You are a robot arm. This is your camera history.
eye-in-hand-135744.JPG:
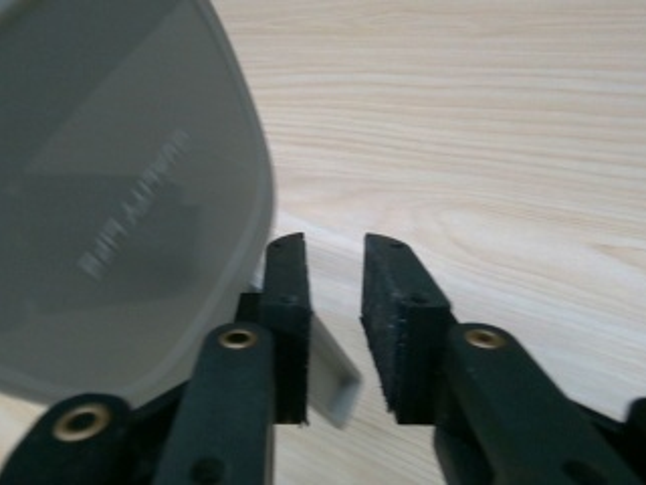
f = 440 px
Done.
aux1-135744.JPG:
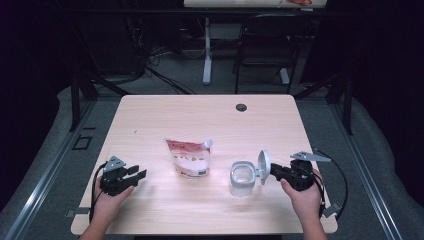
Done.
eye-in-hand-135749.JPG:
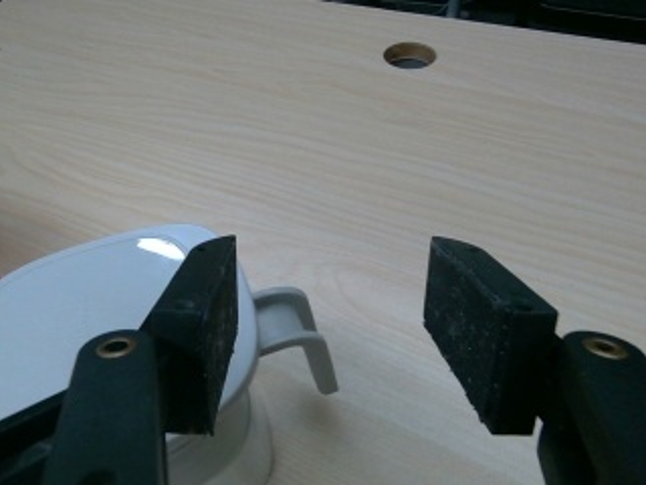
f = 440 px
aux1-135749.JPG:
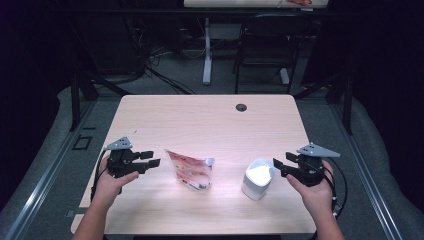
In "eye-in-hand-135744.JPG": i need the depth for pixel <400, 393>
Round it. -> 3 in
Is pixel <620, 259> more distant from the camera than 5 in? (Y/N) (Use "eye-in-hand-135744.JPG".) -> Y
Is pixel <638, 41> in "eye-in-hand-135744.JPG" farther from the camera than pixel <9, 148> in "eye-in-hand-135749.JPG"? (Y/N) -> N
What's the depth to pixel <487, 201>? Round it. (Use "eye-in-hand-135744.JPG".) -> 9 in
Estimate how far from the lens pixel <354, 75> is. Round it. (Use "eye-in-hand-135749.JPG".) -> 16 in
